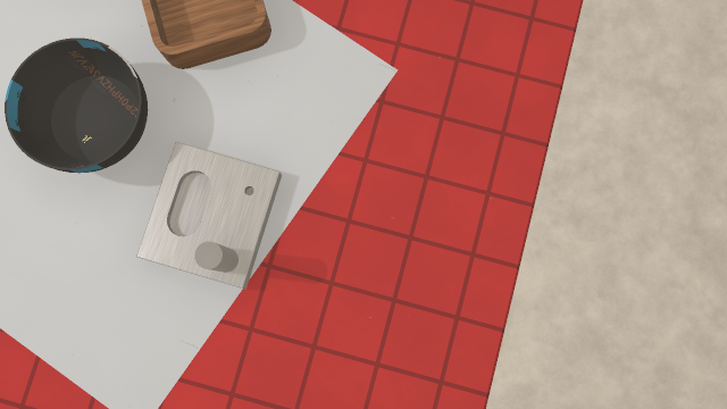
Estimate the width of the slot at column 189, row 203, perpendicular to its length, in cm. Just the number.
2.2

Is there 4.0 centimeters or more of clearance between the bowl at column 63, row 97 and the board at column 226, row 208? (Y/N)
N

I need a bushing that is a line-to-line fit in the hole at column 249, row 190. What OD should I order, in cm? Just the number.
0.6

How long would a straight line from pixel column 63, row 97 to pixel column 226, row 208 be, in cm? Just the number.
13.8

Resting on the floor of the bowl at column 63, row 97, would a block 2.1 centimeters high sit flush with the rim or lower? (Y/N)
Y

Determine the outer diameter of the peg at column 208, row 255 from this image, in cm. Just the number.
1.6

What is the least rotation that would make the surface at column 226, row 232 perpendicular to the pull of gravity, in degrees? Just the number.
0

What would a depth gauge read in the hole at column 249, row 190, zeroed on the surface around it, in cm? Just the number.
0.6

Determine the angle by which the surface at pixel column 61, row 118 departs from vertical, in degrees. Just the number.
90

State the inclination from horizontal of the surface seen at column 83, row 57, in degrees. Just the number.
70

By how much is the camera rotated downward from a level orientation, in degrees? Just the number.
82

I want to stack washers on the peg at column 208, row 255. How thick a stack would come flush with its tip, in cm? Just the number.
4.9

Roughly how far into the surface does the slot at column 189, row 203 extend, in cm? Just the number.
0.7

